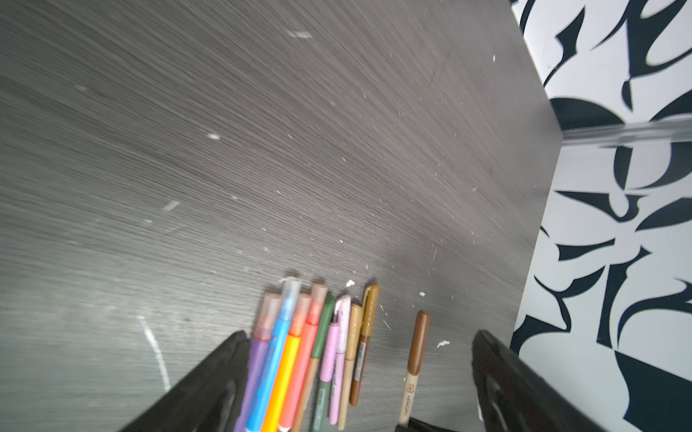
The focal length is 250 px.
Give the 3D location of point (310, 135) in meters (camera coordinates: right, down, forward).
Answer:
(-0.034, -0.074, 0.239)

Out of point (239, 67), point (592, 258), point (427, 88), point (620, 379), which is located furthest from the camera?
point (592, 258)

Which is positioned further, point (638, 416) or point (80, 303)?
point (638, 416)

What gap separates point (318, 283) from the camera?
26.5cm

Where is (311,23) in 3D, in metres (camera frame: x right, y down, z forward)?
(-0.032, -0.168, 0.226)

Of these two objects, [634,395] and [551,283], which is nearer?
[634,395]

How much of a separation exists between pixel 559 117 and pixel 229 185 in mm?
831

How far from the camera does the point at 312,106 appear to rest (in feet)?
0.776

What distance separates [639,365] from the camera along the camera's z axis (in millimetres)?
462

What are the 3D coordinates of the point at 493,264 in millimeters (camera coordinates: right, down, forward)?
(293, 90, 483)

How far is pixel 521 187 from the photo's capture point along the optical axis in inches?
20.61

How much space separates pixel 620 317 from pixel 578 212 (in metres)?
0.236

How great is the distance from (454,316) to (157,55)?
1.580 ft

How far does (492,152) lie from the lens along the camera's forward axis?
43.7 centimetres

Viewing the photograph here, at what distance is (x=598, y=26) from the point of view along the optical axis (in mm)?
429

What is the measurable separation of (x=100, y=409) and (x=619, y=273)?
2.751ft

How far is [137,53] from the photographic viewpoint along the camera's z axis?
16.5 centimetres

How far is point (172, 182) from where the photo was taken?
18.5 cm

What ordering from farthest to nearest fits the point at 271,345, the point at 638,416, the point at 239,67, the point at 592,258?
the point at 592,258 > the point at 638,416 > the point at 271,345 > the point at 239,67

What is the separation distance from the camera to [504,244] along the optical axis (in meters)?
0.503

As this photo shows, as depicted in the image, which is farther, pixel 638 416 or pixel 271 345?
pixel 638 416

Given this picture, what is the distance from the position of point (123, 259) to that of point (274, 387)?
15.8cm

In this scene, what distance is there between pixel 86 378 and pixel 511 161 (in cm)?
62.5
